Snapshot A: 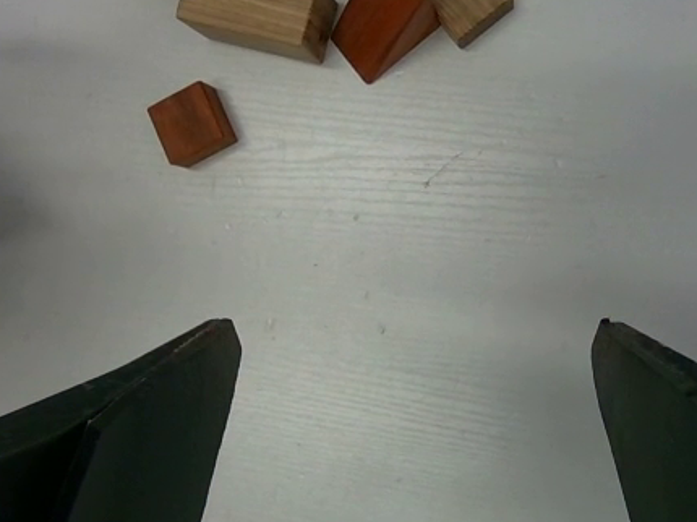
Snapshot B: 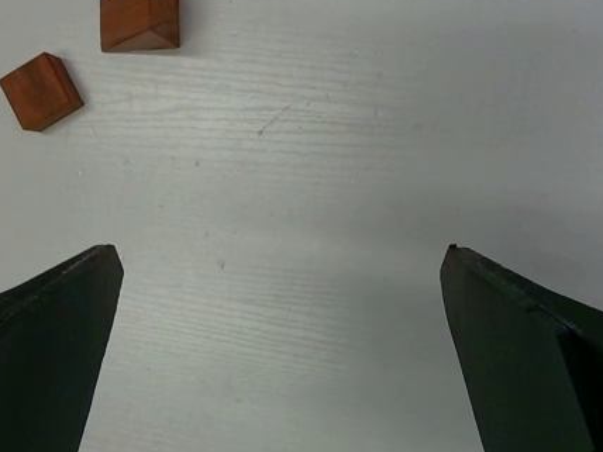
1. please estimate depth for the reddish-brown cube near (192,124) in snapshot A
The reddish-brown cube near (192,124) in snapshot A sits 29.3 centimeters from the camera.
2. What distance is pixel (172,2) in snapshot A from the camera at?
The camera sees pixel (172,2) in snapshot A at a depth of 30.9 centimeters.
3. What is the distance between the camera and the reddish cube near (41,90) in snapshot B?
Seen from the camera, the reddish cube near (41,90) in snapshot B lies at a depth of 26.1 centimeters.
